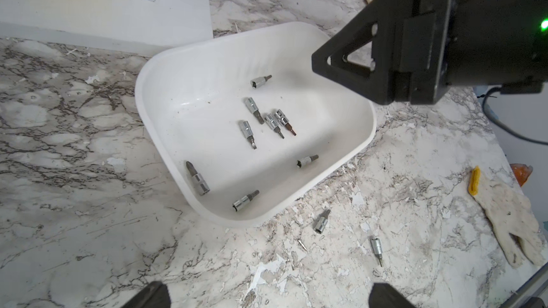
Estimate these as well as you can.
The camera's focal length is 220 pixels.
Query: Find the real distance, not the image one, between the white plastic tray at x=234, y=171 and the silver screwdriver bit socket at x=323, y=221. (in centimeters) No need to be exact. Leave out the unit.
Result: 13
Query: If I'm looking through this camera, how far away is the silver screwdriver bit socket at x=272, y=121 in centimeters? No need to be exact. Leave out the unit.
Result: 28
